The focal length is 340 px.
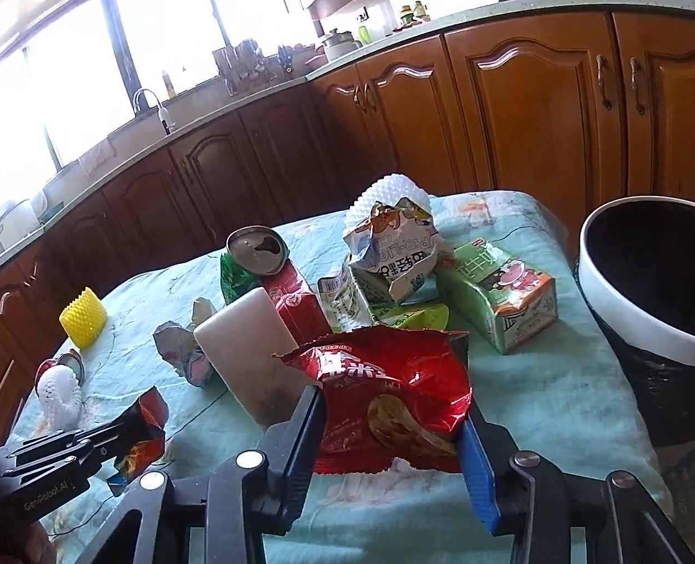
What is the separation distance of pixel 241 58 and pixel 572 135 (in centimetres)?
160.4

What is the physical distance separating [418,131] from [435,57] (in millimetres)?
265

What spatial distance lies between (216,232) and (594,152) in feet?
4.581

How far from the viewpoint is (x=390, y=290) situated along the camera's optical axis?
21.1 centimetres

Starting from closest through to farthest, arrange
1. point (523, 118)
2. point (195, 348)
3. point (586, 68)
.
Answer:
point (195, 348)
point (586, 68)
point (523, 118)

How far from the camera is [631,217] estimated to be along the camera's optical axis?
222 millimetres

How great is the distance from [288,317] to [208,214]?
1326 millimetres

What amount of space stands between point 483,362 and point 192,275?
432 millimetres

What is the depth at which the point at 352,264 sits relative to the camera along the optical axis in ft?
0.750

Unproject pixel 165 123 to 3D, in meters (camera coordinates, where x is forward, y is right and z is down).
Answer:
(1.413, -0.939, -0.812)

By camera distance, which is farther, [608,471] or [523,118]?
[523,118]

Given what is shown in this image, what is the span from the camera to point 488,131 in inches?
28.71

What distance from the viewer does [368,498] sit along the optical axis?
13.5 centimetres

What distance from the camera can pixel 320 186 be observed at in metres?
1.554

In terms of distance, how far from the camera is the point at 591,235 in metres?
0.212

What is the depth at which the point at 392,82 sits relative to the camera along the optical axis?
0.917 meters

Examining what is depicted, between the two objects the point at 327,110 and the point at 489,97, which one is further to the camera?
the point at 327,110

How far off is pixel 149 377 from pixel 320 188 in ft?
4.506

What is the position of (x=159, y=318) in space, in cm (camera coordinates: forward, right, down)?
(39.7, -24.9, 4.3)

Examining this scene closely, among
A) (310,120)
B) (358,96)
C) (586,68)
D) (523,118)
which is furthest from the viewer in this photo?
(310,120)

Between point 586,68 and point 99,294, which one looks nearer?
point 586,68

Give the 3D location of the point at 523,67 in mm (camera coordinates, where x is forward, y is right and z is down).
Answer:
(537, 349, -461)

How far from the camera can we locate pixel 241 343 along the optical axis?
0.174 metres
